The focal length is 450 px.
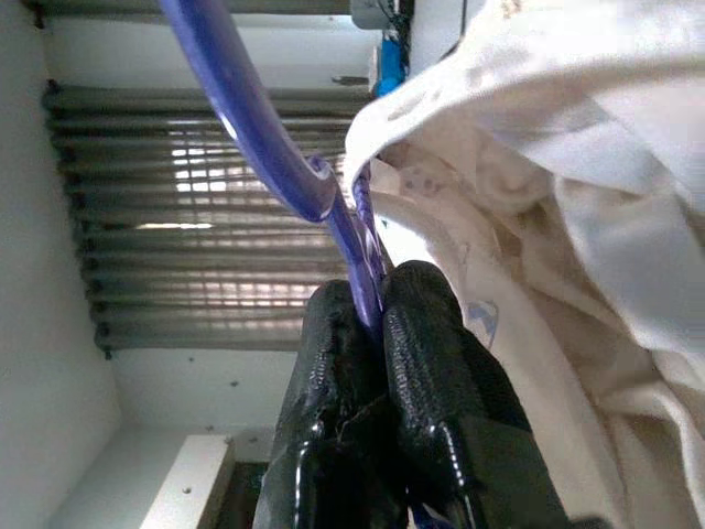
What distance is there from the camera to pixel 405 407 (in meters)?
0.061

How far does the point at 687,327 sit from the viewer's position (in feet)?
0.384

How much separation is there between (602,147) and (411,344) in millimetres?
81

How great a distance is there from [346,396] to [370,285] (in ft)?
0.074

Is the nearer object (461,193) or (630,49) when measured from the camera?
(630,49)

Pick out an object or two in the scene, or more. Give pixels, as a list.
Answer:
- hanger (288, 166)

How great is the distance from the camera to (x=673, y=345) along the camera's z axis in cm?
12.2

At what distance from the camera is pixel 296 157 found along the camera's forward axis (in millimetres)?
58

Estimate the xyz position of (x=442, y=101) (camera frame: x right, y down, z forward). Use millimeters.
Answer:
(21, -37, 105)

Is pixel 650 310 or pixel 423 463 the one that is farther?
pixel 650 310

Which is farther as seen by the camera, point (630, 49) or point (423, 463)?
point (630, 49)

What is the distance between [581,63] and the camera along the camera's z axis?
96 mm

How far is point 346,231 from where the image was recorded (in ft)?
0.248

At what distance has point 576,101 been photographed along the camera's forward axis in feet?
0.349

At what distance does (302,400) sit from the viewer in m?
0.064

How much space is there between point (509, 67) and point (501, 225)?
0.086m

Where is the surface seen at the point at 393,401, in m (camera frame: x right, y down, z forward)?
(0.006, 0.020, 0.064)

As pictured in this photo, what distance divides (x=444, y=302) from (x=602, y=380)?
115mm
